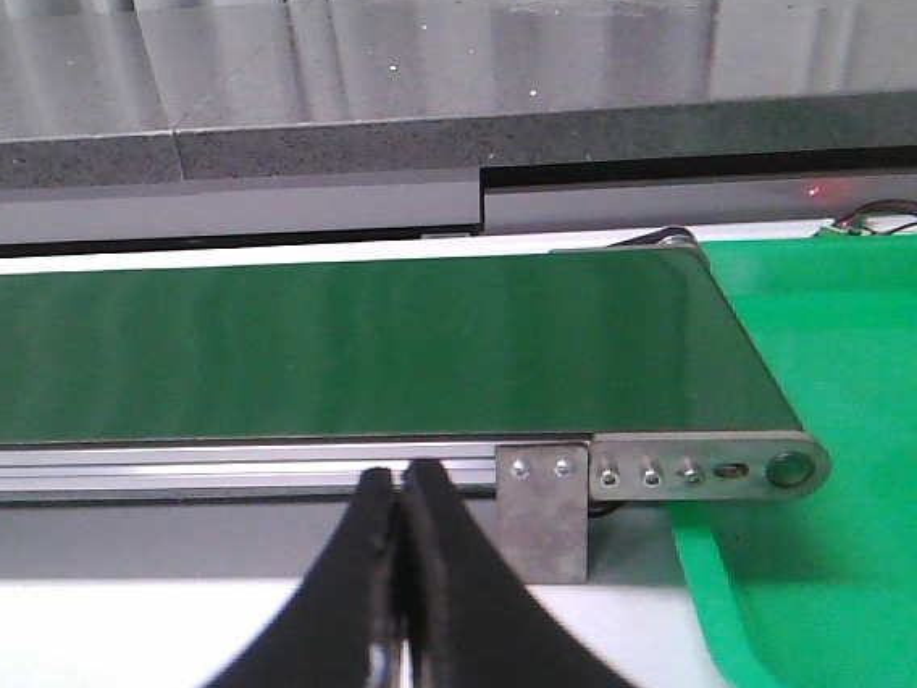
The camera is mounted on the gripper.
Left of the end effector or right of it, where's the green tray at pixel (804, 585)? Right.
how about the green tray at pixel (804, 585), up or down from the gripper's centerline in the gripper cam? Down.
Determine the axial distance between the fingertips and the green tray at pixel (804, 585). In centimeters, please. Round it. 15 cm.
